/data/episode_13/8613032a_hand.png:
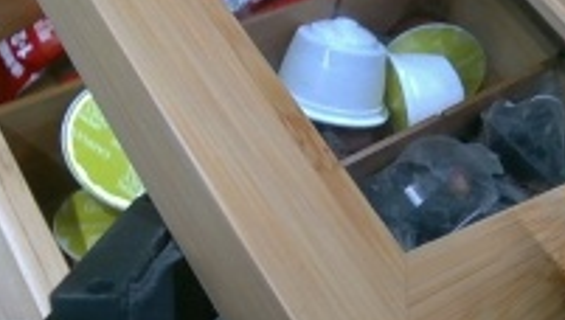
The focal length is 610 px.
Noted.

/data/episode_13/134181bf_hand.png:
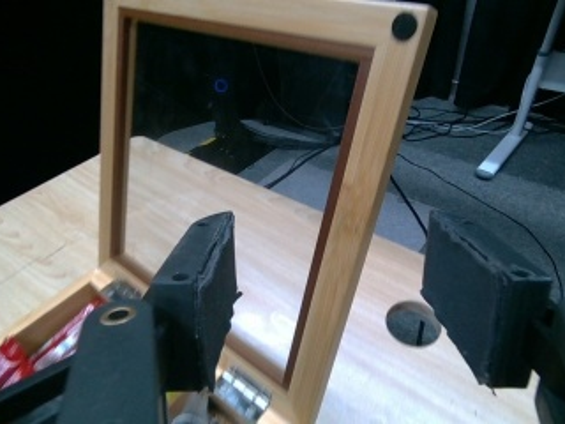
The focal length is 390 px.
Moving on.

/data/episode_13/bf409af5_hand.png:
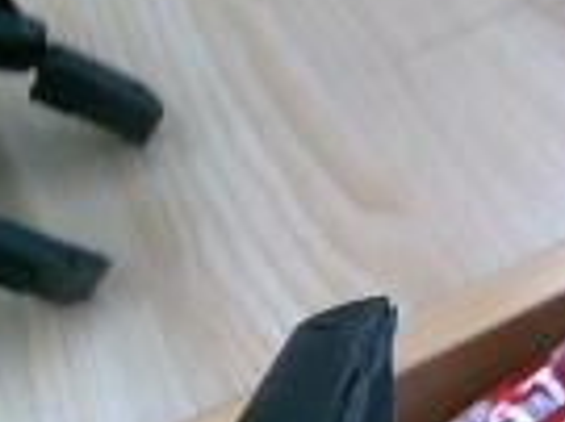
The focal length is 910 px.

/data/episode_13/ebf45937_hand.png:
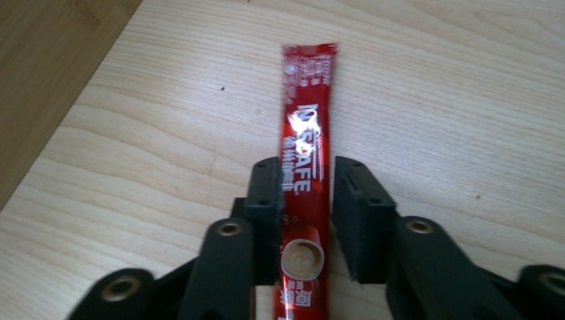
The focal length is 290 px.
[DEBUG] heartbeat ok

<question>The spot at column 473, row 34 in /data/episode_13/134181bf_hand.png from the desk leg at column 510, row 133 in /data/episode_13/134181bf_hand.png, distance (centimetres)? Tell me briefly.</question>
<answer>Estimated: 48.8 centimetres.</answer>
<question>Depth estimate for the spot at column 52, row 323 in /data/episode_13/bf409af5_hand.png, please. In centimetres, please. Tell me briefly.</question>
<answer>Its depth is about 30.6 centimetres.</answer>
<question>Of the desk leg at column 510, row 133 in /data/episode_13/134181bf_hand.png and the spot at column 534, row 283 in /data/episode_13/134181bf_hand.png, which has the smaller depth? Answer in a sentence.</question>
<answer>The nearer one is the spot at column 534, row 283 in /data/episode_13/134181bf_hand.png.</answer>
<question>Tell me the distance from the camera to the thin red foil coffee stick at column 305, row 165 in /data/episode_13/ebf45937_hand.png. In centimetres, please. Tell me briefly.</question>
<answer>Roughly 9.8 centimetres.</answer>
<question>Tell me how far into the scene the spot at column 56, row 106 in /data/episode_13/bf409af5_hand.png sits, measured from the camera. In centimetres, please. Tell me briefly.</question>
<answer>Depth: 33.9 centimetres.</answer>
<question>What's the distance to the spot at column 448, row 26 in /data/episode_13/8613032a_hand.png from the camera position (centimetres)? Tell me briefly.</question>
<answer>It's about 26.8 centimetres away.</answer>
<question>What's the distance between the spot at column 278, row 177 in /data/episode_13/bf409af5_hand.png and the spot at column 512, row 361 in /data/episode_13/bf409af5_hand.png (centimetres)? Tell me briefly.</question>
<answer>15.2 centimetres or so.</answer>
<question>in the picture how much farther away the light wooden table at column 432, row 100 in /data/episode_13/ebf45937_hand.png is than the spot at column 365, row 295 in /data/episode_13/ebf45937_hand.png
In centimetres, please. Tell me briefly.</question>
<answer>2.4 centimetres.</answer>
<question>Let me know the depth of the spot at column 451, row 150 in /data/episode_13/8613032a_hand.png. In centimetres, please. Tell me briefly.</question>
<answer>About 21.8 centimetres.</answer>
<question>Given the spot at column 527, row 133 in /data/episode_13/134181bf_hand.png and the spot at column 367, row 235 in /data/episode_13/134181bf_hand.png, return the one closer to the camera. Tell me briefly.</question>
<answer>The spot at column 367, row 235 in /data/episode_13/134181bf_hand.png is nearer.</answer>
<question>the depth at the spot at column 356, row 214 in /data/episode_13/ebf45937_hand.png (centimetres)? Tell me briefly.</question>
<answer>The depth is 7.5 centimetres.</answer>
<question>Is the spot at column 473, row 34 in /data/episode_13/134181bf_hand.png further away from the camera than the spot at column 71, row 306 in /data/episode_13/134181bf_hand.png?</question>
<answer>yep</answer>
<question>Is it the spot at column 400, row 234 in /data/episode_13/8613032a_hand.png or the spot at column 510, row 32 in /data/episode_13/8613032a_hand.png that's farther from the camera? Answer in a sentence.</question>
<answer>The spot at column 510, row 32 in /data/episode_13/8613032a_hand.png is the more distant one.</answer>
